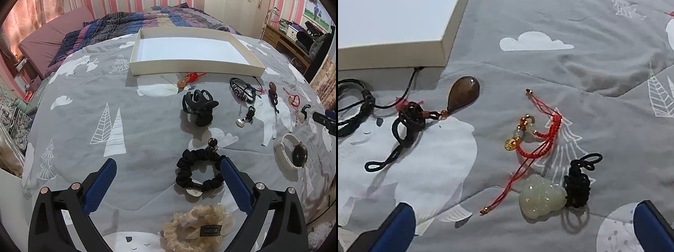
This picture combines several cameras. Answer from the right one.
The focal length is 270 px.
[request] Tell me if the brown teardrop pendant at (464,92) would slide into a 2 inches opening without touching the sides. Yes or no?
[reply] Yes.
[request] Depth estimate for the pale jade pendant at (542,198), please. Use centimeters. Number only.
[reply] 18.3
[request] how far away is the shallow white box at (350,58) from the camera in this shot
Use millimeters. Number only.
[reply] 237
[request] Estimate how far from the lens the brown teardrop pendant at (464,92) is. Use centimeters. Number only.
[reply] 23.2
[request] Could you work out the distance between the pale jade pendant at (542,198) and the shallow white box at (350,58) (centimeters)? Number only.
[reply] 24.2
